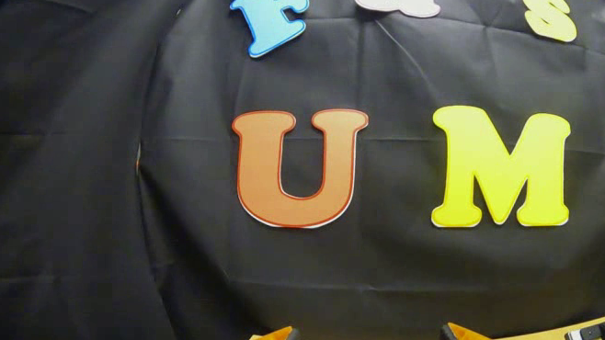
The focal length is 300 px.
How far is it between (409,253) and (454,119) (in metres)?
0.34

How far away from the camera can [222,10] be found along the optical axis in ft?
2.44

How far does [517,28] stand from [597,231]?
63.7 centimetres

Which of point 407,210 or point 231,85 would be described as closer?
point 407,210

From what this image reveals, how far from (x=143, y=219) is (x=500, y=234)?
0.84m

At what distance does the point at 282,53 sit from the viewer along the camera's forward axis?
2.258 ft

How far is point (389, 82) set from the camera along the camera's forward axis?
612 millimetres

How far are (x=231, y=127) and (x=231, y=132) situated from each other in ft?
0.05

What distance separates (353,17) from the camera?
655 millimetres

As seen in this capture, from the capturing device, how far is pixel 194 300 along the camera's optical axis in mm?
660

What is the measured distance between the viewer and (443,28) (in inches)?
23.04

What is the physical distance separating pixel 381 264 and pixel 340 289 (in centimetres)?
10.8

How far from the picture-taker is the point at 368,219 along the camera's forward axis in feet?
1.89

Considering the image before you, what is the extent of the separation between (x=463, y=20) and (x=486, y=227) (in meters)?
0.59

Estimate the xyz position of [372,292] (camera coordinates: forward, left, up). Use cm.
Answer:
(55.6, -14.0, -29.3)

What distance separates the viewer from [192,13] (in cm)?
74.2

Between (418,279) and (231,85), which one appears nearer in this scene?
(418,279)

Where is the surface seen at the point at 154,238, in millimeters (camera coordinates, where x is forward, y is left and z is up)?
(659, 384, -174)

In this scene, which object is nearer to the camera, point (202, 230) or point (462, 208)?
point (462, 208)

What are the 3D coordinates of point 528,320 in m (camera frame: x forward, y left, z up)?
(0.450, -0.514, -0.396)

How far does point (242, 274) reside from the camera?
631 mm
